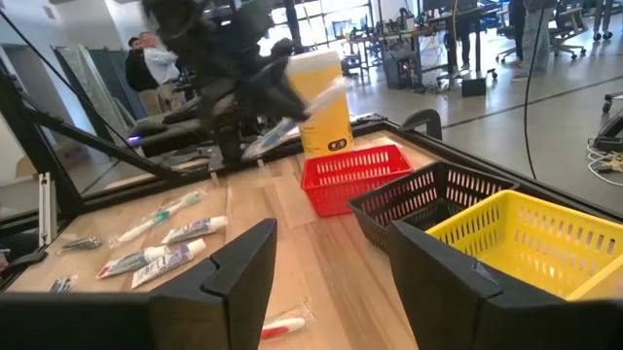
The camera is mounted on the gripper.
Input: Which border of the frame, right or left, lies nearest the tube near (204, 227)?
(1) right
(2) left
Output: (2) left
Input: To find the white cap near (198, 244) in a copy of this photo flipped top-to-bottom, should you look on the left or right?
(1) right
(2) left
Output: (2) left
Input: Which side of the image centre has room free of the tube, left or right?
(1) right
(2) left
Output: (1) right
